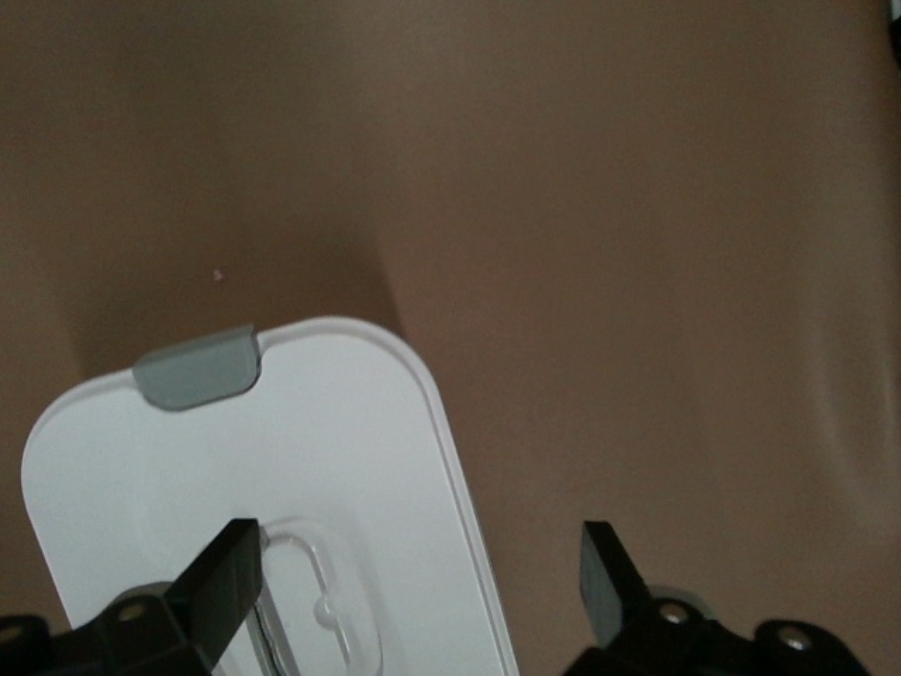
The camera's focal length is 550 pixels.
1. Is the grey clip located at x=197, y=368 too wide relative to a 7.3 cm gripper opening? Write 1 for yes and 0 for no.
0
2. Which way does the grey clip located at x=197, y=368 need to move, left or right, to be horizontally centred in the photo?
Right
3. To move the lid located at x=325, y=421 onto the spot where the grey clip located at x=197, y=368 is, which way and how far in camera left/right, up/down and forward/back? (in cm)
6.3 cm left, 3.0 cm up and 1.5 cm back
